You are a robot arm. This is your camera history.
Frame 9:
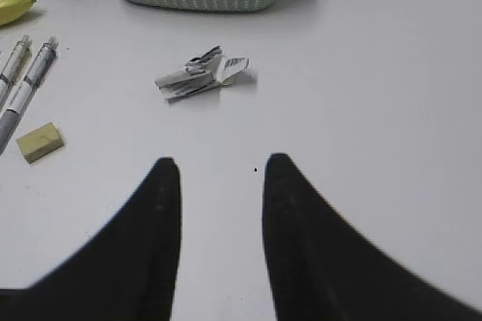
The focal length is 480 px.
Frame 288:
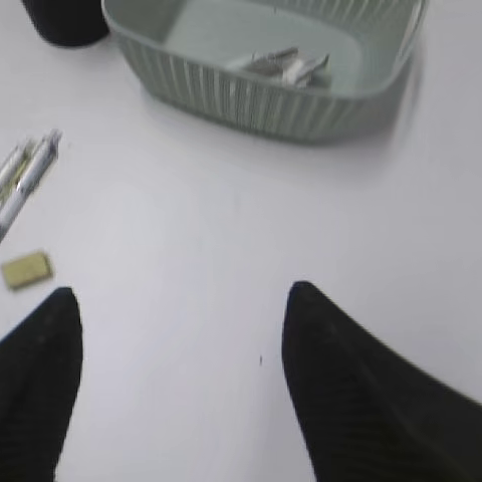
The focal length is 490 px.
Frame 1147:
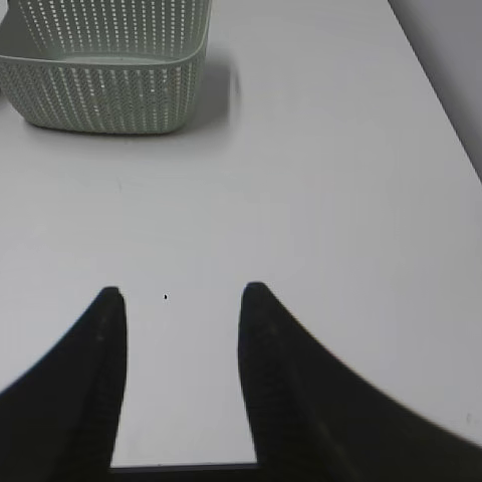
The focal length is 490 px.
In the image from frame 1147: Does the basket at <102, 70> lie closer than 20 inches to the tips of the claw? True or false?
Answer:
true
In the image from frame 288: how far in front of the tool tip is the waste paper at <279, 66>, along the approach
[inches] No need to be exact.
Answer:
12 inches
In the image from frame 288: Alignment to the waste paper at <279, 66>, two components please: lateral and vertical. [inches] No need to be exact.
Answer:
3 inches to the right / 1 inch up
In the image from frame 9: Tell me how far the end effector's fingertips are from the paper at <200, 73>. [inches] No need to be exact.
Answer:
11 inches
